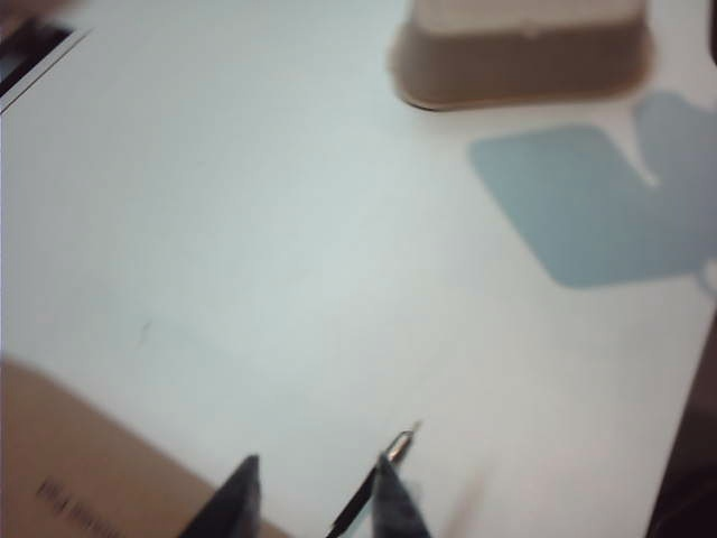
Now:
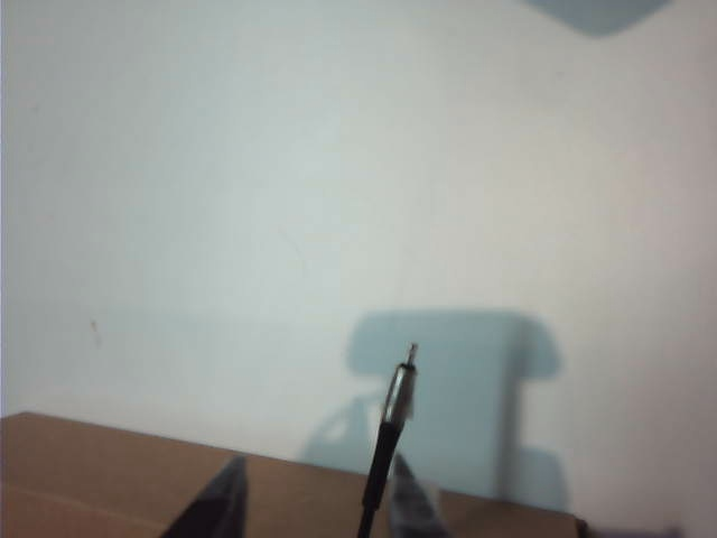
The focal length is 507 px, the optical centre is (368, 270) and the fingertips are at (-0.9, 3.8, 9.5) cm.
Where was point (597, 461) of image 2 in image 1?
out of view
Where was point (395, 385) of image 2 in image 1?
[398, 441]
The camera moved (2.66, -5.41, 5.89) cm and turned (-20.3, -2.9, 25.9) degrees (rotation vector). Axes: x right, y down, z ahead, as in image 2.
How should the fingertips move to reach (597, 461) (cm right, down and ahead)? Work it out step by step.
Same point in image 1: out of view, so can't triangulate
Depth by eye ≈ 19.8 cm
Right of the camera = (x − centre x) × depth ÷ focal length = (597 − 368) × 19.8 ÷ 507 = 8.9 cm
Down from the camera = (y − centre y) × depth ÷ focal length = (461 − 270) × 19.8 ÷ 507 = 7.5 cm
Offset = (right, down, depth) − fingertips = (8.9, 7.5, 19.8) − (-0.9, 3.8, 9.5) = (9.8, 3.7, 10.3) cm
Is that point where the fingertips would close? no
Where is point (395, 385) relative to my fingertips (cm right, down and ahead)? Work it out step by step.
Same point in image 1: (398, 441)
Lens distortion: small
Corrected for the turn = (398, 441) rotated by (20.3, 2.9, -25.9) degrees = (451, 227)
Disparity in y = 227 − 385 = -158 px
Pixels from centre = 227 − 270 = -43 px
Depth = (focal length × move down − pixels from centre × move ahead) ÷ disparity = (507 × (-5.41) − (-43) × 5.89) ÷ (-158) = (-2742.87 − (-253.27)) ÷ (-158) = -2489.6 ÷ (-158) = 15.8 cm
Right of the camera = (x − centre x) × depth ÷ focal length = (395 − 368) × 15.8 ÷ 507 = 0.8 cm
Down from the camera = (y − centre y) × depth ÷ focal length = (385 − 270) × 15.8 ÷ 507 = 3.6 cm
Offset = (right, down, depth) − fingertips = (0.8, 3.6, 15.8) − (-0.9, 3.8, 9.5) = (1.7, -0.2, 6.3) cm
Is that point where the fingertips would close? no
